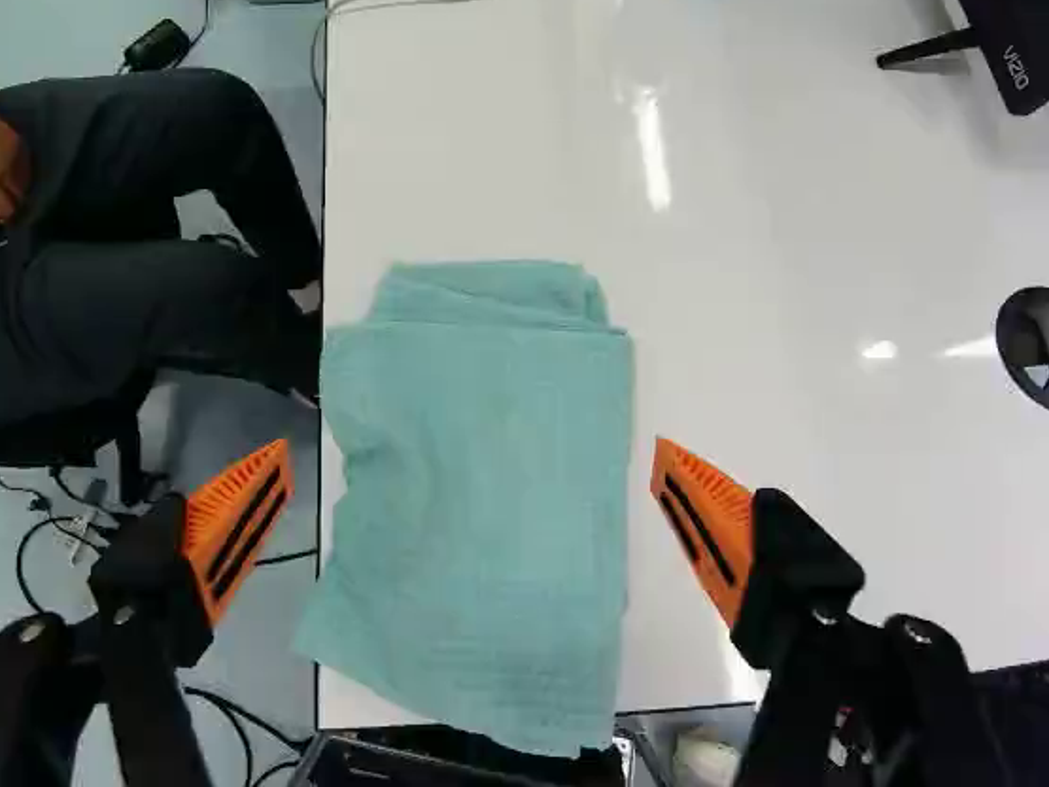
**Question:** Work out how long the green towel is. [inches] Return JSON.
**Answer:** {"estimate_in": 10.8}

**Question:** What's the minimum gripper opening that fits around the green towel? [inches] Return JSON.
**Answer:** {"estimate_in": 6.6}

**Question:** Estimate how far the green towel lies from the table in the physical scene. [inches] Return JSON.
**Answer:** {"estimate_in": 10.5}

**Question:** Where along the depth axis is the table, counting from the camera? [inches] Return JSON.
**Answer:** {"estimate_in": 12.3}

